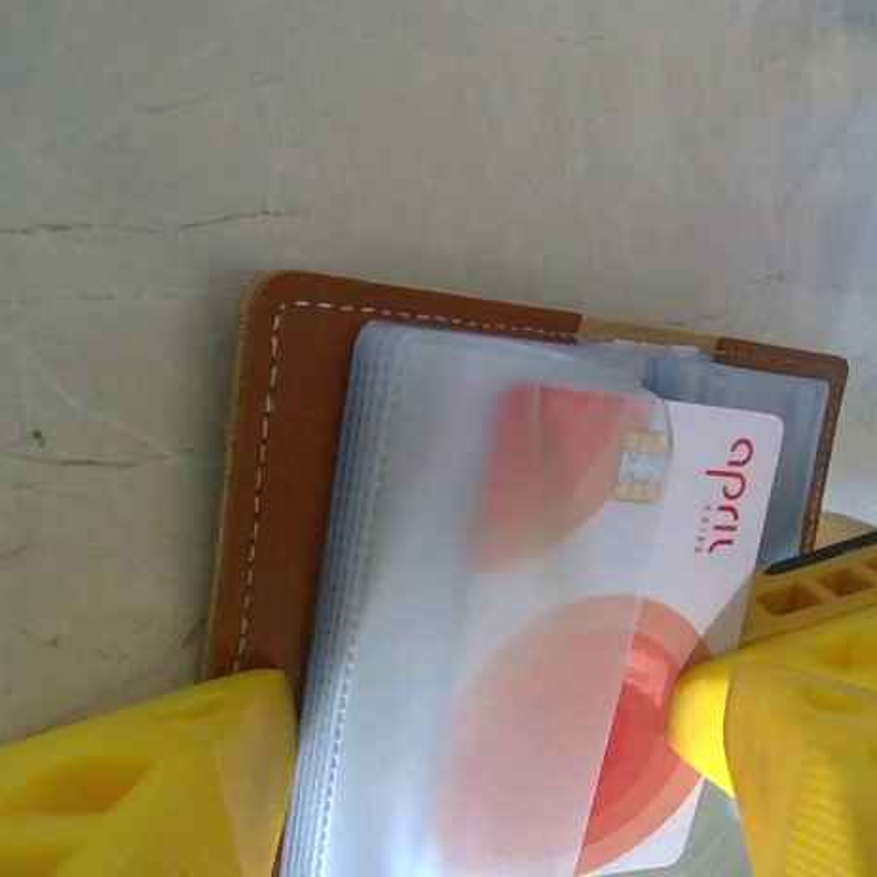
- For the tool to point directly at the card holder at pixel column 295, row 481, does it move up or down in the camera picture?
- up
- Looking at the image, is the credit card at pixel column 722, row 517 situated on the gripper's left or right?
- right
- Tell me how much farther the gripper must advance to line up with the credit card at pixel column 722, row 517. Roughly is fine. Say it as you would aloud.
- four centimetres
- left or right to line up w/ the card holder at pixel column 295, row 481?
- left
